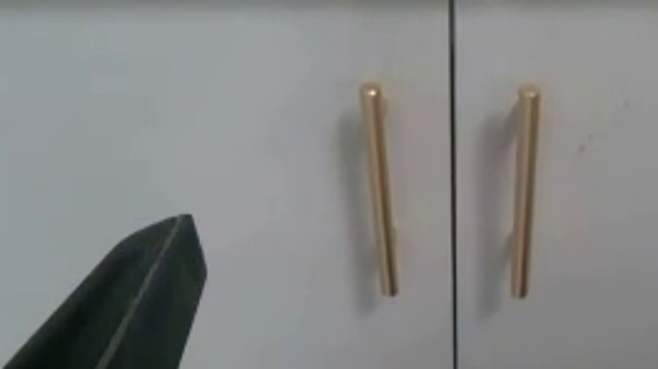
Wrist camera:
Prompt: Estimate how far from the lens the cabinet doors at (x=262, y=315) is.
Response: The depth is 530 millimetres.

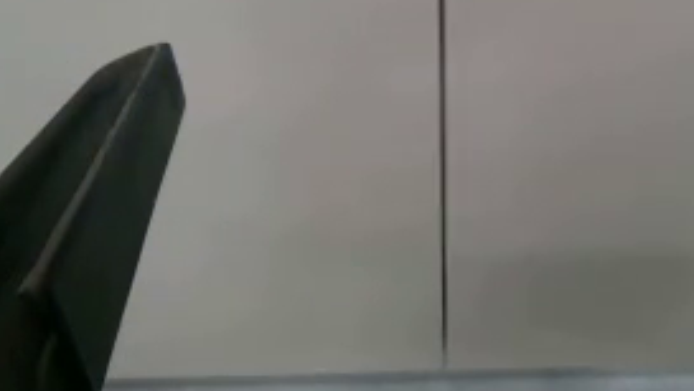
Prompt: Estimate how far from the lens the spot at pixel (x=613, y=260) is.
Response: The depth is 538 millimetres.

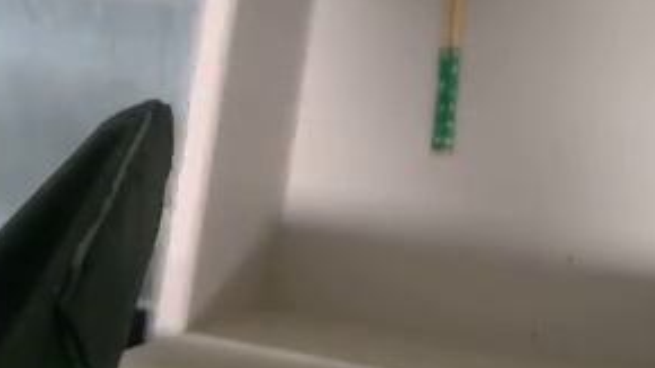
Prompt: Estimate how far from the lens the drawer at (x=224, y=77) is.
Response: The depth is 413 millimetres.

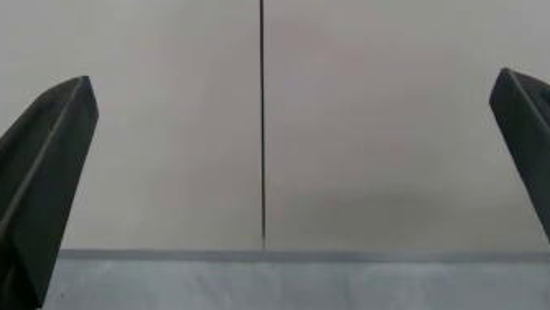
Prompt: Estimate how far from the lens the double cabinet doors at (x=259, y=58) is.
Response: The depth is 455 millimetres.

